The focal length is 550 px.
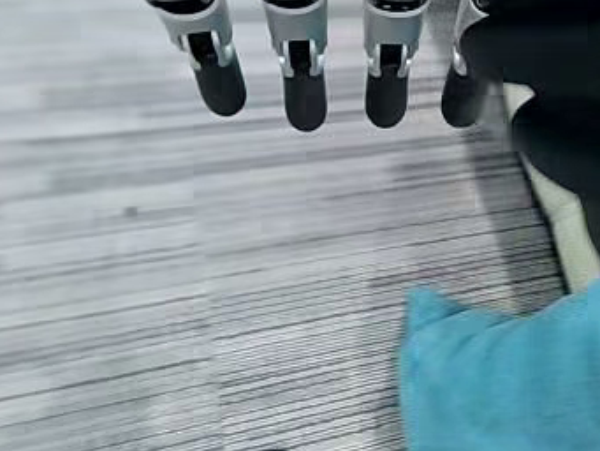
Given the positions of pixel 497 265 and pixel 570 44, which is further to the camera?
pixel 497 265

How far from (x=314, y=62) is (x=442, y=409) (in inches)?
15.57

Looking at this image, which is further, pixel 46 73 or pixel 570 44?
pixel 46 73

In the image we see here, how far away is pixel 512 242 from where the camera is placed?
64.0 cm

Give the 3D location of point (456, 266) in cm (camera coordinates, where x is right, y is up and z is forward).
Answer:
(18.4, -4.9, 63.1)

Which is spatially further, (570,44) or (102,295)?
(102,295)

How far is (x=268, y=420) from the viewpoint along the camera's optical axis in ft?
1.897

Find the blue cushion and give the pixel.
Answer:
[532,446]

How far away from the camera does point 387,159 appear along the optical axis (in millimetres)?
676

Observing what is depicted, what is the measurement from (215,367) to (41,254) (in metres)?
0.223

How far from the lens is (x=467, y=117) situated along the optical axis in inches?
7.02

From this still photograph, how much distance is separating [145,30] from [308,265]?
378 mm

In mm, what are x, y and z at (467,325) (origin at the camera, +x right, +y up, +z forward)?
(160, -96, 514)

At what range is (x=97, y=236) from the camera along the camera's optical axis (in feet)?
2.094

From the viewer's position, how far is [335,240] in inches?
25.07

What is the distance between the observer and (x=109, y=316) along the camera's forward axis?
2.000 ft

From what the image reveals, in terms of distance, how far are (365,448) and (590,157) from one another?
562mm

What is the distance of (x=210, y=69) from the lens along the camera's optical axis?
0.169m
